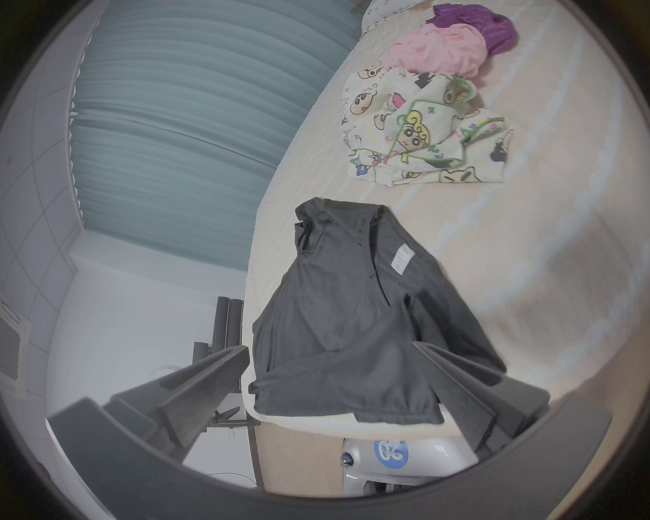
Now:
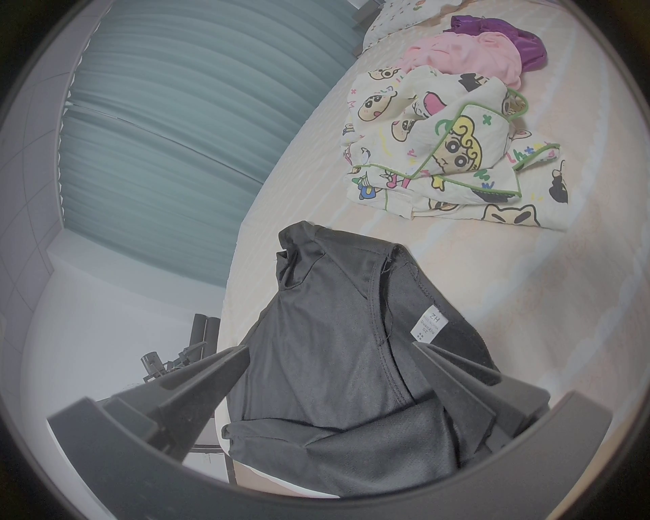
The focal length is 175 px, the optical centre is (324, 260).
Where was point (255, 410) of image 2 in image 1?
[278, 358]
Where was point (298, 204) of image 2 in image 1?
[310, 184]
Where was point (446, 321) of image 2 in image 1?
[413, 253]
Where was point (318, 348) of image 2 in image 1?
[328, 291]
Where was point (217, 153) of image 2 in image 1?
[229, 143]
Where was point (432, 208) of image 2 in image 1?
[404, 177]
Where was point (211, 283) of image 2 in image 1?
[230, 267]
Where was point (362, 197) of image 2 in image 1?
[358, 174]
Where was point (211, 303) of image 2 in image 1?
[233, 284]
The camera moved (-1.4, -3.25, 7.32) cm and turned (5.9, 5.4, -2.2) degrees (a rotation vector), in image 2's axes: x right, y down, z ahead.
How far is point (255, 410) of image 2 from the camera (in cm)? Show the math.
Same point in image 1: (278, 358)
Lens distortion: too large to triangulate
Estimated depth ~ 27.9 cm
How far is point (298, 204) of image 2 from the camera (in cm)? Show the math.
Same point in image 1: (310, 184)
Lens distortion: small
Without the rotation = (310, 184) rotated by (-5.9, -5.4, 2.2) degrees = (297, 203)
Disparity in x = 297 - 298 = -1 px, too small to triangulate
Estimated depth ~ 44.6 cm
